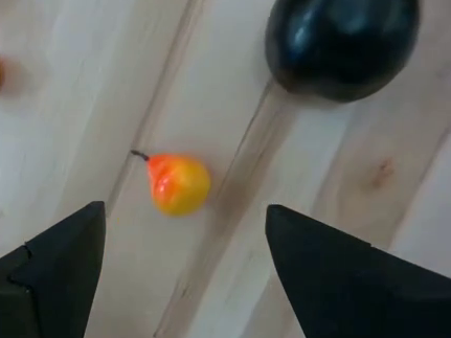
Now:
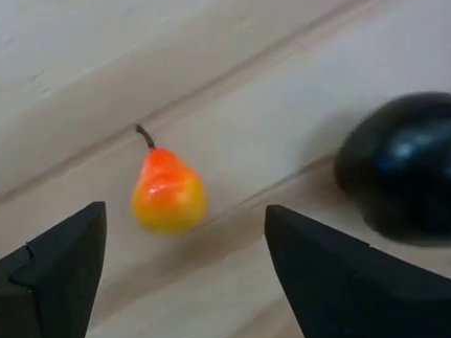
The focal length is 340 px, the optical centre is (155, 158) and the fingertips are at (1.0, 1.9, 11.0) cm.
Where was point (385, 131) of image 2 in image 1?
[281, 27]
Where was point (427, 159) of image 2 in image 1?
[321, 27]
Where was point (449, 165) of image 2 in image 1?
[336, 25]
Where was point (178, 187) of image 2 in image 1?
[175, 175]
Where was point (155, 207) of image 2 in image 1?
[169, 197]
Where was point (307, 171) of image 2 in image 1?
[269, 88]
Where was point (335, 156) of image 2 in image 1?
[268, 67]
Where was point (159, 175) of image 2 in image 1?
[160, 174]
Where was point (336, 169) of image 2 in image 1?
[275, 78]
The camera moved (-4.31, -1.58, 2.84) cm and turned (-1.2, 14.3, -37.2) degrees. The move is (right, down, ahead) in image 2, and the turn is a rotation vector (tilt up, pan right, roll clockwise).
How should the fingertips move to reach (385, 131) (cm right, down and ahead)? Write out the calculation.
In image 1: (281, 27)
Lens distortion: small
Corrected for the turn = (281, 27) rotated by (1.2, -14.3, 37.2) degrees = (247, 100)
Shift in x = 247 − 385 = -138 px
Pixels from centre = 247 − 155 = 92 px
Depth = (focal length × move right − pixels from centre × move ahead) / shift = (340 × (-4.31) − 92 × 2.84) / (-138) = (-1465.4 − 261.28) / (-138) = -1726.68 / (-138) = 12.5 cm
Right of the camera = (x − centre x) × depth / focal length = (385 − 155) × 12.5 / 340 = 8.5 cm
Down from the camera = (y − centre y) × depth / focal length = (131 − 158) × 12.5 / 340 = -1.0 cm
From the fingertips = (right, down, depth) − fingertips = (8.5, -1.0, 12.5) − (1.0, 1.9, 11.0) = (7.5, -2.9, 1.5) cm
Would closing now pinch that exact spot? no
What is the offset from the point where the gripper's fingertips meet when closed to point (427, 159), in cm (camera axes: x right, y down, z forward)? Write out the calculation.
In image 1: (321, 27)
Lens distortion: small
Corrected for the turn = (321, 27) rotated by (1.2, -14.3, 37.2) degrees = (272, 123)
Shift in x = 272 − 427 = -155 px
Pixels from centre = 272 − 155 = 117 px
Depth = (focal length × move right − pixels from centre × move ahead) / shift = (340 × (-4.31) − 117 × 2.84) / (-155) = (-1465.4 − 332.28) / (-155) = -1797.68 / (-155) = 11.6 cm
Right of the camera = (x − centre x) × depth / focal length = (427 − 155) × 11.6 / 340 = 9.3 cm
Down from the camera = (y − centre y) × depth / focal length = (159 − 158) × 11.6 / 340 = 0.0 cm
From the fingertips = (right, down, depth) − fingertips = (9.3, 0.0, 11.6) − (1.0, 1.9, 11.0) = (8.3, -1.9, 0.6) cm
Would closing now pinch that exact spot? no
